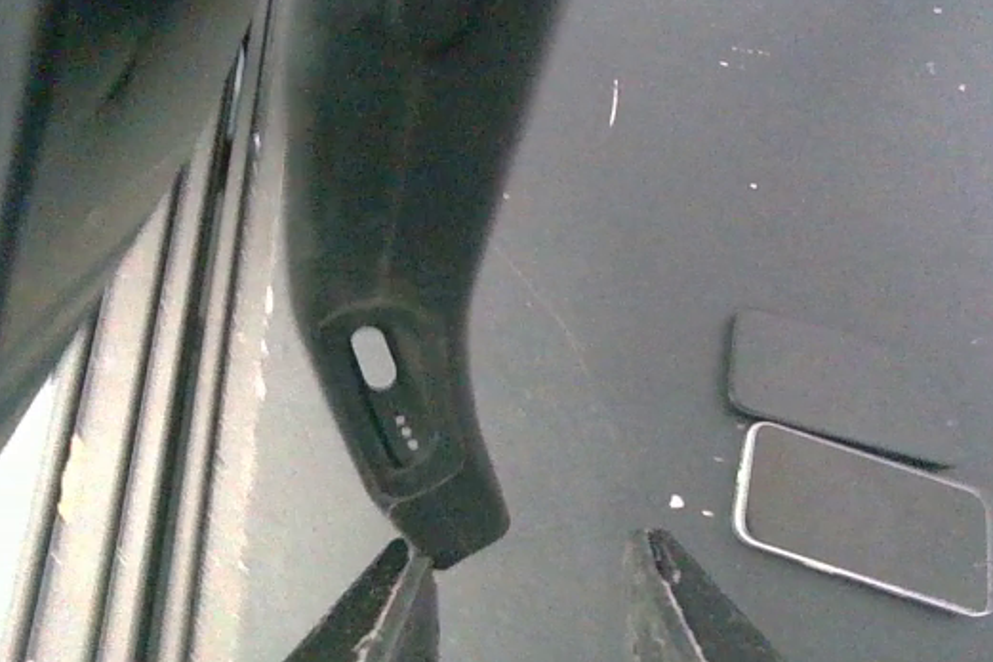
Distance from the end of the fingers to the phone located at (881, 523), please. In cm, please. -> approx 38.4 cm
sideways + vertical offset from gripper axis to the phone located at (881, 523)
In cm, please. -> 19.8 cm right / 21.3 cm down
